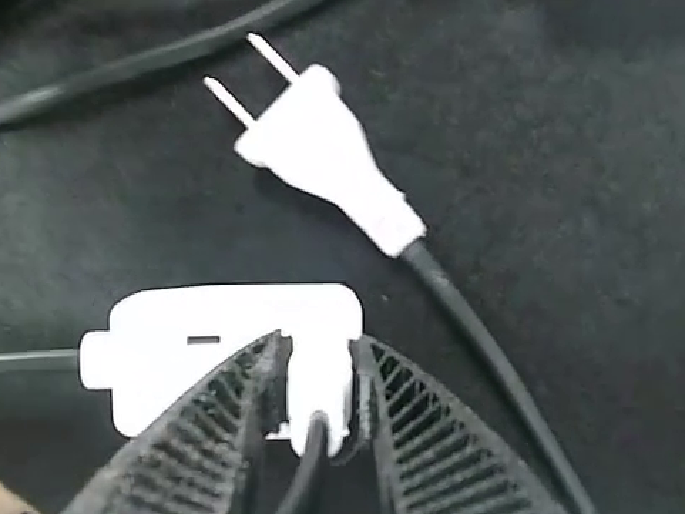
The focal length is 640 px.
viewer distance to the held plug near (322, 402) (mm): 122
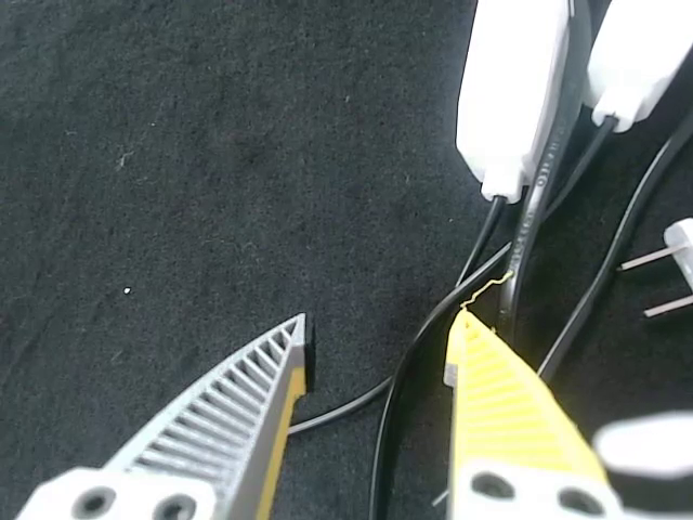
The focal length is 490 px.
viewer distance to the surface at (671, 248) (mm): 126
